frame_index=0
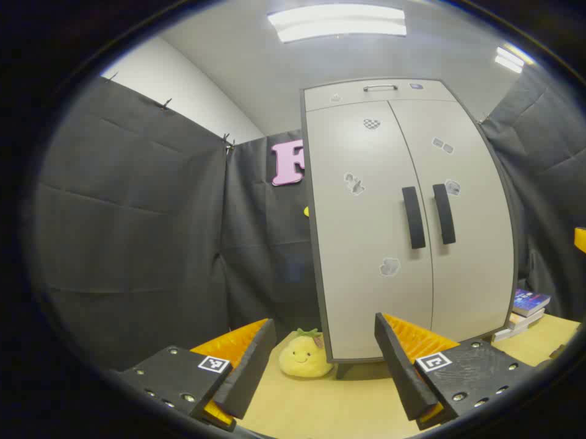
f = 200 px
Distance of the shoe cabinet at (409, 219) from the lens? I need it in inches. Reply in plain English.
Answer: I'd say 13.6 inches.
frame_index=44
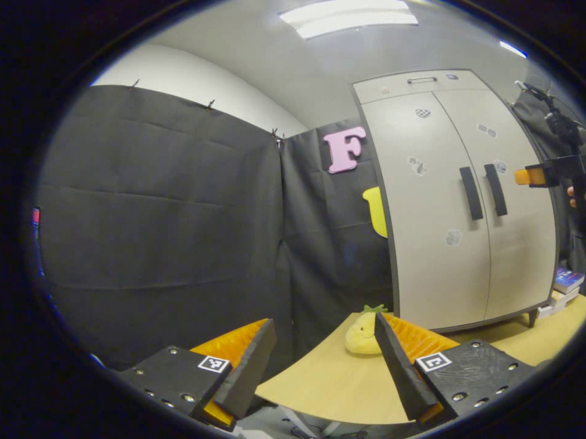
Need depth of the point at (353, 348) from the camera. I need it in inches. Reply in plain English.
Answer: The camera is 20.4 inches from the point at (353, 348).
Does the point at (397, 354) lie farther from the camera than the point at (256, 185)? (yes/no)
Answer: No.
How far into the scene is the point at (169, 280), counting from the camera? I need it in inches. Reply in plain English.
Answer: Looks like 25.1 inches.
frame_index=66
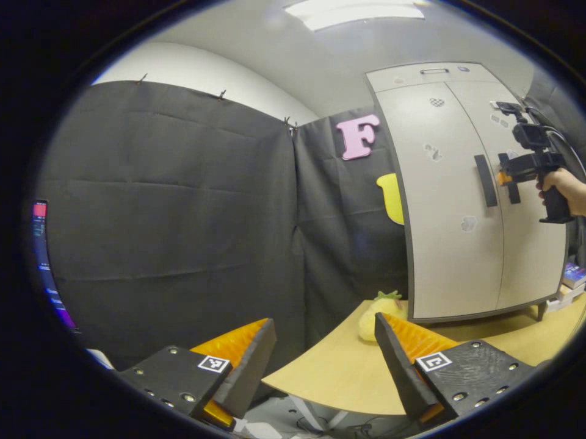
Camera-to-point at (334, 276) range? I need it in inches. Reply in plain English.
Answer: Around 43.9 inches.
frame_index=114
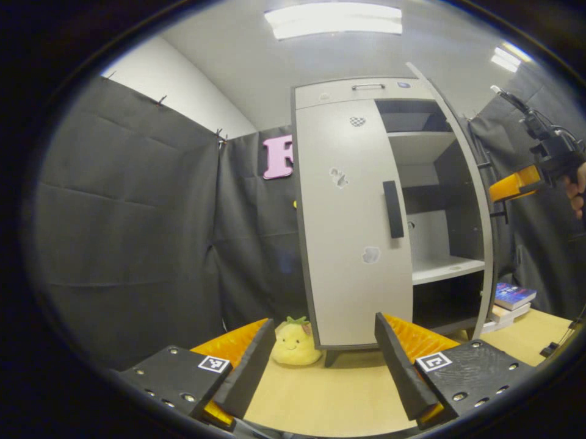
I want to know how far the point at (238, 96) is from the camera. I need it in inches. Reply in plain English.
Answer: The camera is 76.3 inches from the point at (238, 96).
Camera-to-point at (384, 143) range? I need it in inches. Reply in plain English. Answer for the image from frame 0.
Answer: 16.6 inches.
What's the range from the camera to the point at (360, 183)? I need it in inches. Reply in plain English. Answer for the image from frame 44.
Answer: The depth is 40.3 inches.
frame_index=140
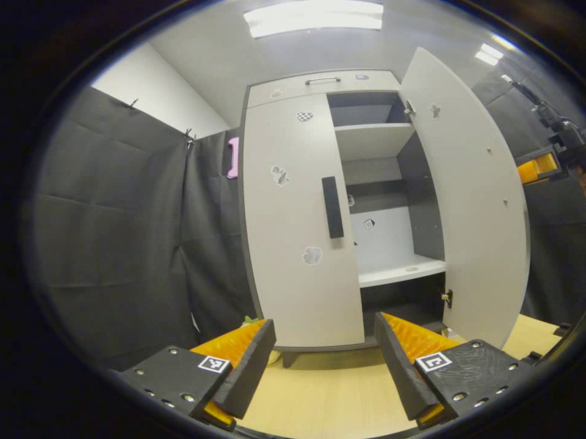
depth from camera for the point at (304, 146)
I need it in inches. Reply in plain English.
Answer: Depth: 18.4 inches.
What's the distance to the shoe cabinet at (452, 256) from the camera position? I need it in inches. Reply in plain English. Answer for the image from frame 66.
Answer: 14.1 inches.
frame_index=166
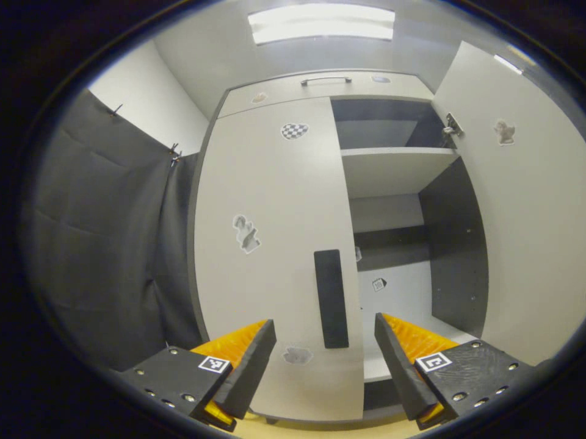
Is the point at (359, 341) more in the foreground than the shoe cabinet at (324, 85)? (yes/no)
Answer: Yes.
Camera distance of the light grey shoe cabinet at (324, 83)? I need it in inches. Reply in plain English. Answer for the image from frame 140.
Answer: 19.1 inches, roughly.
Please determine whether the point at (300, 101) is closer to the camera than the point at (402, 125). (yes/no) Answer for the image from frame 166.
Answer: Yes.
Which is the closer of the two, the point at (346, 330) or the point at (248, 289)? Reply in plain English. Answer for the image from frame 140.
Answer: The point at (346, 330) is in front.
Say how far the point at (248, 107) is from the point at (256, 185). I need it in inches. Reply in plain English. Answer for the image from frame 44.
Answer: It comes to 47.2 inches.
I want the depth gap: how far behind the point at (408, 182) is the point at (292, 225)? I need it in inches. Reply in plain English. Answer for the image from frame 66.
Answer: 28.6 inches.
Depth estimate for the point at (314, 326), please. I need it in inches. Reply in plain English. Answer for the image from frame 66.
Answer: Close to 45.9 inches.
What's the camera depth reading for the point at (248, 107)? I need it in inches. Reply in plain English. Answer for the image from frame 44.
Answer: 64.5 inches, roughly.
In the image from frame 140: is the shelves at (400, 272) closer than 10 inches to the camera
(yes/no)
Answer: No.
